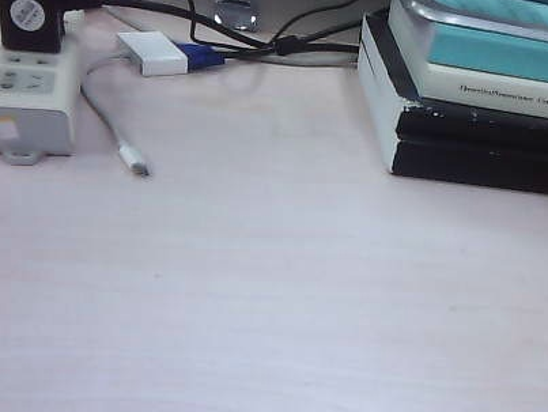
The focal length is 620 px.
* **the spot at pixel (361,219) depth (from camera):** 397 mm.
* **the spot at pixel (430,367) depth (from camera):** 294 mm.
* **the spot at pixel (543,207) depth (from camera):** 446 mm.
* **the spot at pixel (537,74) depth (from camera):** 457 mm.
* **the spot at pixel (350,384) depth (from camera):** 279 mm.
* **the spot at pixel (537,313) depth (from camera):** 340 mm.
